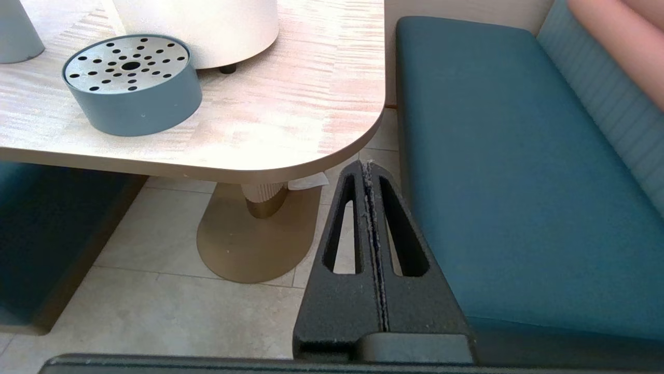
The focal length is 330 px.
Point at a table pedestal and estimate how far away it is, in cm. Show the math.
Location: (257, 226)
Edges: (198, 227), (312, 237)
Size in pixels = √((312 - 198)² + (237 - 227)²) = 114 px
Physical size ≈ 38.5 cm
Depth = focal length · physical size / size in pixels = 330 · 38.5 / 114 = 111.4 cm
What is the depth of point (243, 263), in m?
1.024
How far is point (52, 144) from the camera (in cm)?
32.0
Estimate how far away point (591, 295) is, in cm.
54.2
